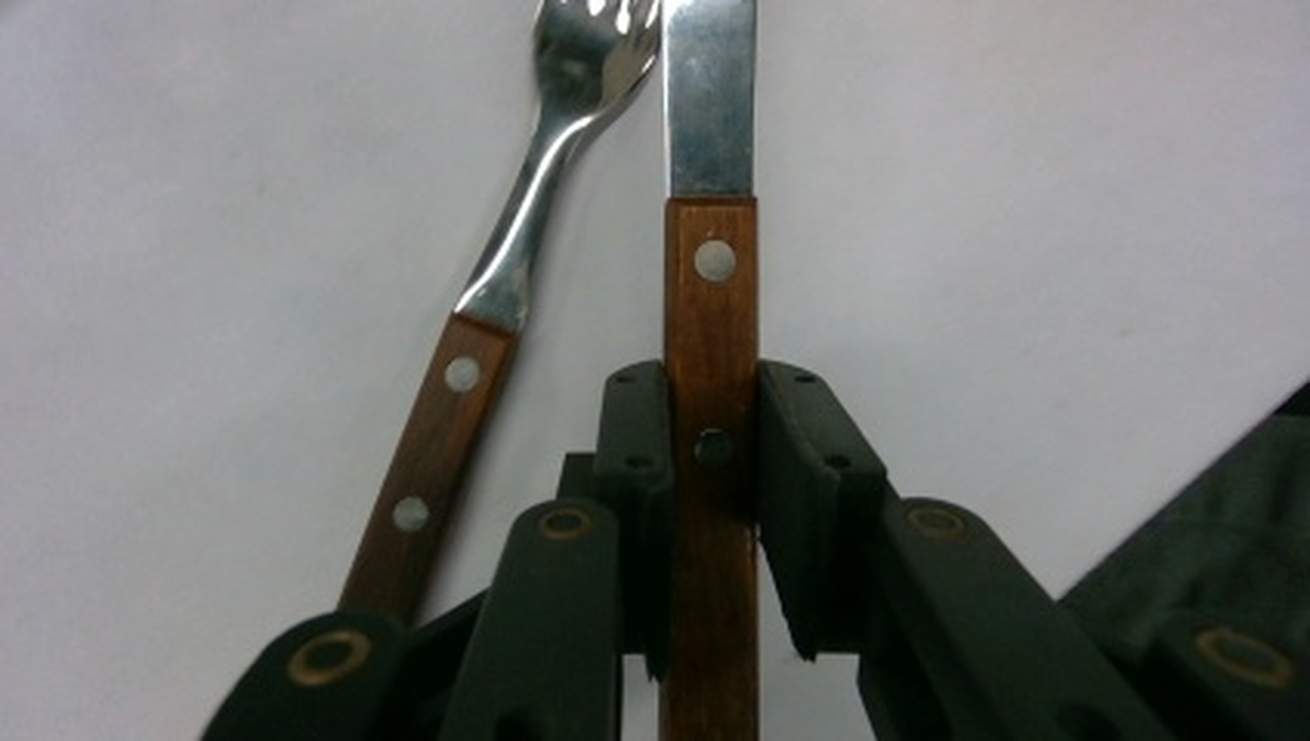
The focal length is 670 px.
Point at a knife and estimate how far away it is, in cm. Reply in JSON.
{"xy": [712, 291], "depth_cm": 8.5}
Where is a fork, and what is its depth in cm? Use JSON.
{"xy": [495, 291], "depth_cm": 12.8}
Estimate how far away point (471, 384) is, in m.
0.121
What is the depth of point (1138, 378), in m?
0.142
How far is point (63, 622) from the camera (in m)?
0.123
